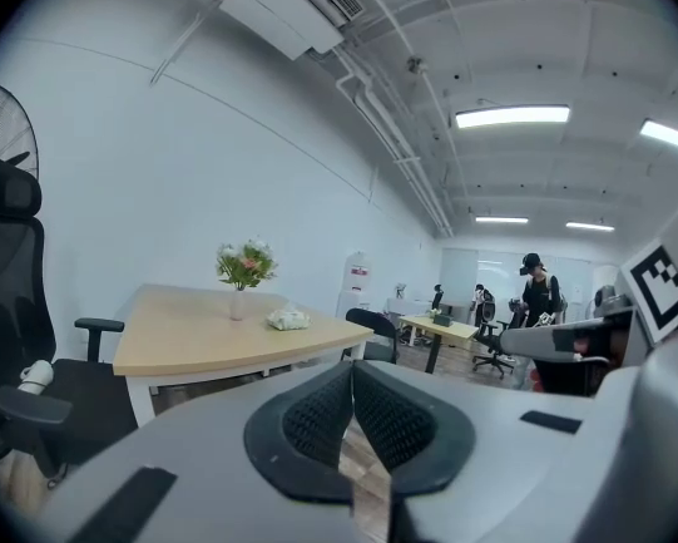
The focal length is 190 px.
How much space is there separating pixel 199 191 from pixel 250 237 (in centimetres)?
48.5

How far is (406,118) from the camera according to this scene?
1.958 metres

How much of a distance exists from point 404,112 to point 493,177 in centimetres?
284.6

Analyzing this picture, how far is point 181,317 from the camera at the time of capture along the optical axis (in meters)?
0.582

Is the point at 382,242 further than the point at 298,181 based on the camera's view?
Yes

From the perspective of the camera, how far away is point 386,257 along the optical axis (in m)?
2.973

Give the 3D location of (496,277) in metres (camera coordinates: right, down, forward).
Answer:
(4.055, 0.157, 3.942)

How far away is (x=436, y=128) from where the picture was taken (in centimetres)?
247.6

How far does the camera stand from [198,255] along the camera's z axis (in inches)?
43.84

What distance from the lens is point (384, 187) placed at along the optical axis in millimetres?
2715

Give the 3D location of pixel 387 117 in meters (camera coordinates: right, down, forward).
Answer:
(0.482, -1.613, 1.605)

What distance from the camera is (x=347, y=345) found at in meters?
0.814

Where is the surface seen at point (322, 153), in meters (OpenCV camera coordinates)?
(-0.183, -1.223, 1.782)

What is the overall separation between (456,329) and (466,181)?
400.6 centimetres

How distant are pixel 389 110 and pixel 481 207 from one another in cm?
368.1

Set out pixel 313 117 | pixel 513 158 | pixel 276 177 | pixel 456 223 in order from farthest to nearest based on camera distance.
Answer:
pixel 456 223, pixel 513 158, pixel 313 117, pixel 276 177

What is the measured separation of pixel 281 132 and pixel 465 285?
5.127 m

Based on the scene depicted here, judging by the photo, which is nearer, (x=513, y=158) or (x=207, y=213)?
(x=207, y=213)

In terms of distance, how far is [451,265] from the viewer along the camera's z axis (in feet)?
15.234

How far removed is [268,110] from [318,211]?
1027 mm

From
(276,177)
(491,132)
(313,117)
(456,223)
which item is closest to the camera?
(276,177)

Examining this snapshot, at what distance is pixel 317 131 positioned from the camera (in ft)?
5.537

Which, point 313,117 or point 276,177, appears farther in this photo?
point 313,117
